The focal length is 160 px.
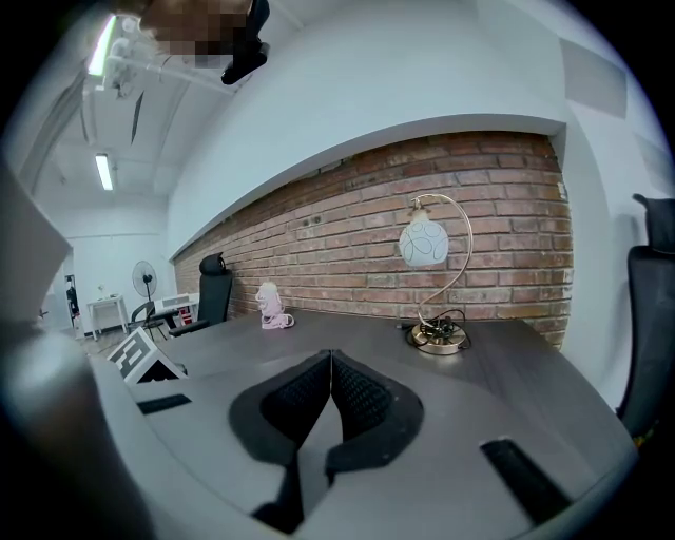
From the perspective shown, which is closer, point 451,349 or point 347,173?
point 451,349

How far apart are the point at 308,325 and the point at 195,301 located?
4.221 feet

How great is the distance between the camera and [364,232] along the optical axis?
61.8 cm

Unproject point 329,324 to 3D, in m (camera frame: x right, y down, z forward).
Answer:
(-0.022, 0.199, 0.601)

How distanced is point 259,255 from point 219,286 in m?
0.428

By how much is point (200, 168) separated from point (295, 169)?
4.418 ft

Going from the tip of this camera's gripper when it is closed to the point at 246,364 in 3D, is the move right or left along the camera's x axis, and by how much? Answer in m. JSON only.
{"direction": "left", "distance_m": 0.225}

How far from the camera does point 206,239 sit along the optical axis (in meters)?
1.445

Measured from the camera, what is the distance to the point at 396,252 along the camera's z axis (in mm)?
567

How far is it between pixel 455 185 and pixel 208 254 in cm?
204.4

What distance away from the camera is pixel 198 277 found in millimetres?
1706

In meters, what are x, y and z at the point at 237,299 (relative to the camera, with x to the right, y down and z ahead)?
(-0.789, 0.210, 1.170)

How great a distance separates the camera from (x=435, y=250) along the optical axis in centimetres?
34.4

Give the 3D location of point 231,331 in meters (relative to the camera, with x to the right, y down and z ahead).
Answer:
(-0.421, 0.238, 0.561)

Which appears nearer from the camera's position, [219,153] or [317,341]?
[317,341]

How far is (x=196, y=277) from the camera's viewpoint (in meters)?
1.759

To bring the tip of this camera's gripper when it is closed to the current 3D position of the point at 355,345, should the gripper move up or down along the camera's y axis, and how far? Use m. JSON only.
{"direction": "down", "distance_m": 0.153}

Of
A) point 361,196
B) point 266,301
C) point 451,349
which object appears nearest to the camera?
point 451,349

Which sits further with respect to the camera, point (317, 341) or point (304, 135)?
point (304, 135)

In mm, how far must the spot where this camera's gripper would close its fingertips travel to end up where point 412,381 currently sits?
272

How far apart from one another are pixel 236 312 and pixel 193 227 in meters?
0.975

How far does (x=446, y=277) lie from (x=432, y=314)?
14.2 centimetres

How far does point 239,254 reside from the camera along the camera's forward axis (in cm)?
108.6

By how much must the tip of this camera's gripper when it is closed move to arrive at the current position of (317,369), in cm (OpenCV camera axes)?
(-0.4, 0.8, -1.6)

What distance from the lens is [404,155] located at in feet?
1.639

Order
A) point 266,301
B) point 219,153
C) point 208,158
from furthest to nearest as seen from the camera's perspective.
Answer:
point 208,158 → point 219,153 → point 266,301

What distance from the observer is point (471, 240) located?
0.286 m
